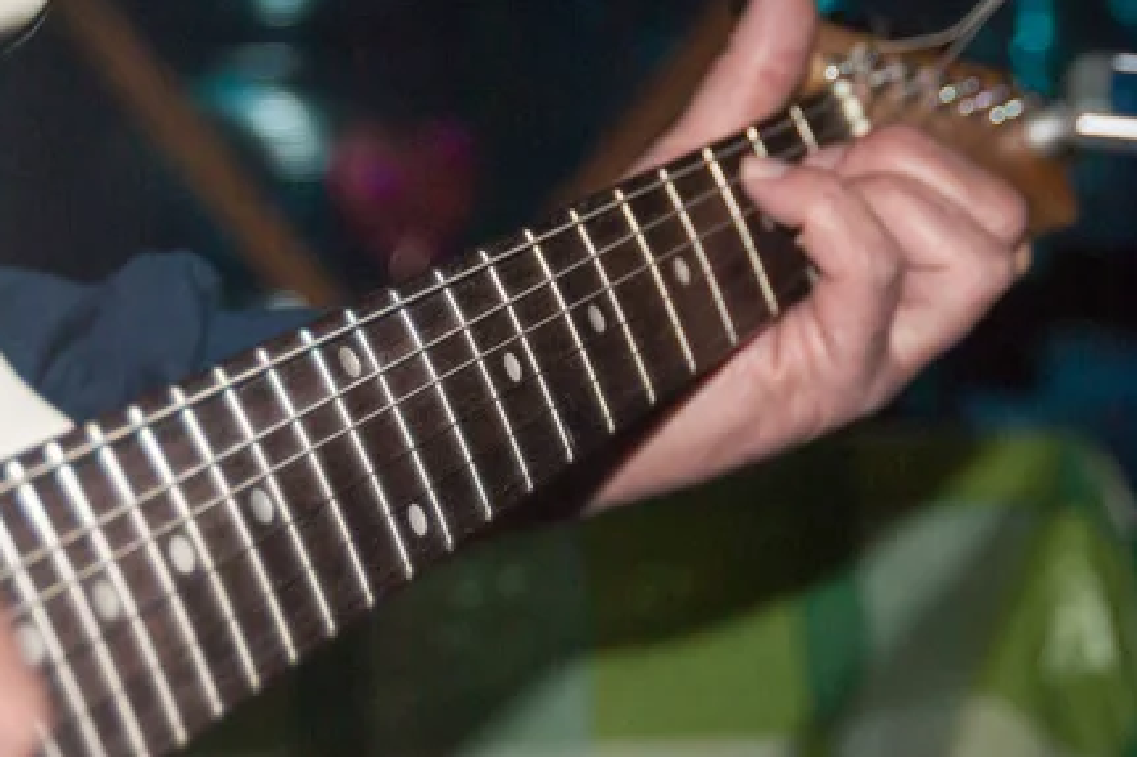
[INFO] viewer distance to the guitar neck: 47.5 cm.
[INFO] viewer distance to the guitar headstock: 62.2 cm.
[INFO] sensor-to-guitar string near x=410, y=299 distance: 49.5 cm.
[INFO] the spot at pixel x=703, y=520 z-depth: 76.4 cm.
[INFO] spatial distance the spot at pixel x=703, y=520 to the guitar string near x=410, y=299: 29.3 cm.
[INFO] dist the spot at pixel x=605, y=724 to the guitar headstock near x=951, y=112: 22.9 cm.
[INFO] distance between the guitar neck near x=357, y=454 and the spot at pixel x=898, y=465: 34.7 cm.
